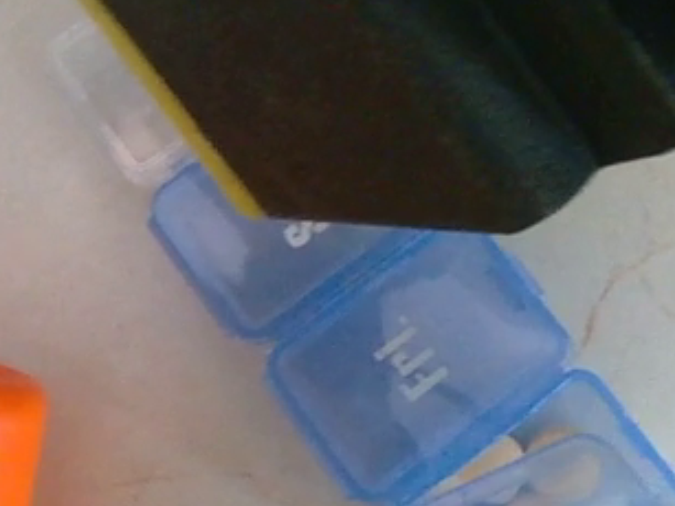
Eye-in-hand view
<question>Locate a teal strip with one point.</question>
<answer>The camera can't see the teal strip from here.</answer>
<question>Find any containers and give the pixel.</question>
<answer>[427, 397]</answer>
